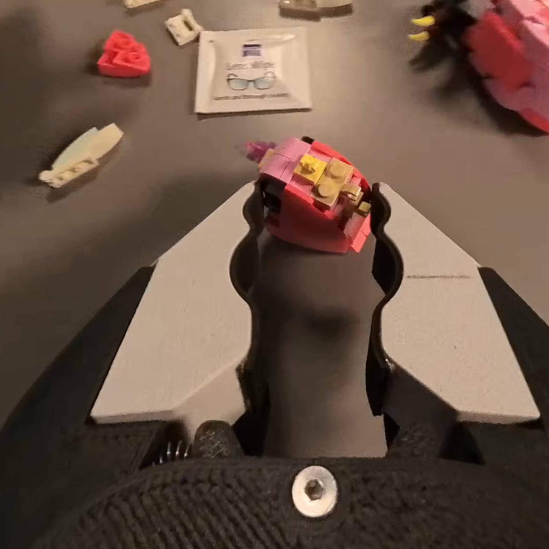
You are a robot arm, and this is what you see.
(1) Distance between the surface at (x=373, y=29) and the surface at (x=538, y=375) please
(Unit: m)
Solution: Roughly 0.185 meters.
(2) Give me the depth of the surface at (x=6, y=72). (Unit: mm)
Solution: That's 205 millimeters.
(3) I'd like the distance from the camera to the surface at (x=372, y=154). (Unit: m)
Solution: Depth: 0.168 meters.
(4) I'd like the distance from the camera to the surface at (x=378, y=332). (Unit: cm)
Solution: I'd estimate 7.7 centimeters.
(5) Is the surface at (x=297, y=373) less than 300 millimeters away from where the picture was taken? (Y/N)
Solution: Y
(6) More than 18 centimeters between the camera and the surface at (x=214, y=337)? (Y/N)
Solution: N
